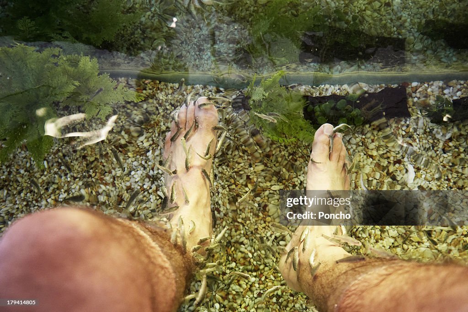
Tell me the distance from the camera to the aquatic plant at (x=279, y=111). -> 0.554 m
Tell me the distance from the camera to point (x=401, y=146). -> 0.556 m
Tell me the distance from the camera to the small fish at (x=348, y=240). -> 0.511 m
